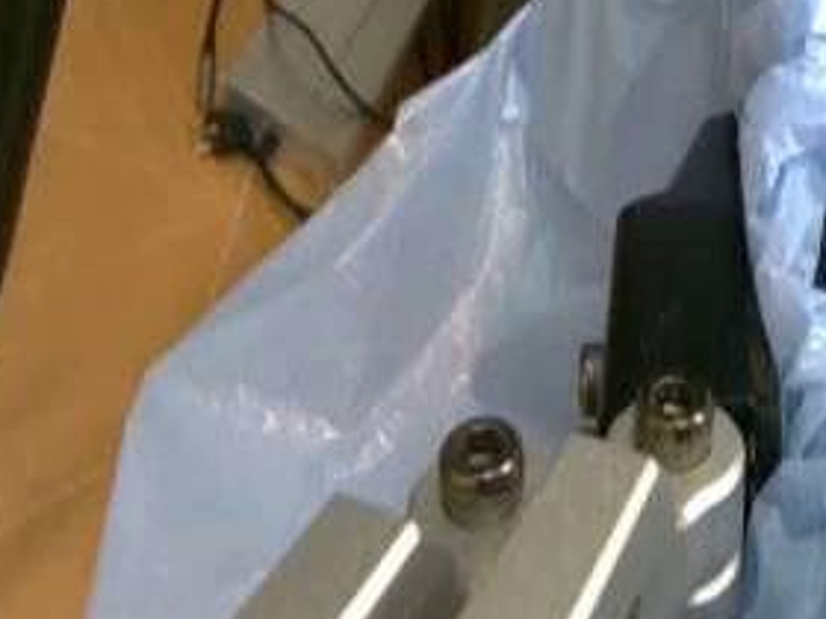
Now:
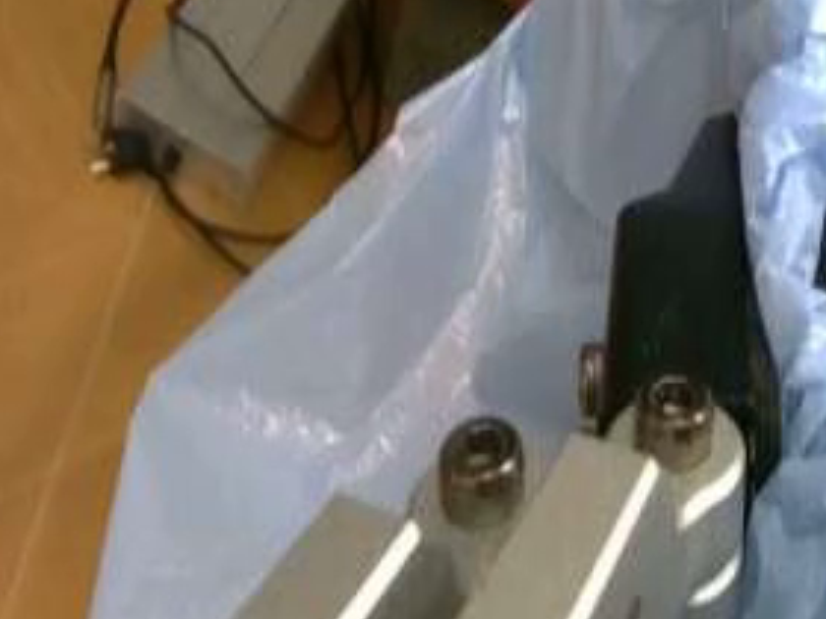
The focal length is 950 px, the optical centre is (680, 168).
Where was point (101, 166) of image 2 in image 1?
[204, 147]
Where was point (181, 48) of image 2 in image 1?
[278, 34]
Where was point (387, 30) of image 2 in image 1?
[470, 24]
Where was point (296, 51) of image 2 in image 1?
[387, 41]
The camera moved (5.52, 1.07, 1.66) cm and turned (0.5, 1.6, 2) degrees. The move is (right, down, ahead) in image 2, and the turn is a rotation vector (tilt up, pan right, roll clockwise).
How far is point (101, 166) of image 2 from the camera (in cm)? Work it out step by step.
Match in image 1: (204, 147)
Lens distortion: small
With the camera's turn undone = (204, 147) rotated by (-0.5, -1.6, -2) degrees = (170, 172)
Disparity in x = 170 - 101 = 69 px
Pixels from centre = 170 - 680 = -510 px
Depth = (focal length · move right - pixels from centre · move ahead) / disparity = (950 · 5.52 - (-510) · 1.66) / 69 = (5244 - (-846.6)) / 69 = 6090.6 / 69 = 88.3 cm
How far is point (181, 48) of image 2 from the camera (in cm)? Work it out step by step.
Match in image 1: (278, 34)
Lens distortion: small, but non-square pixels can throw off triangulation
Depth by eye ≈ 91.2 cm
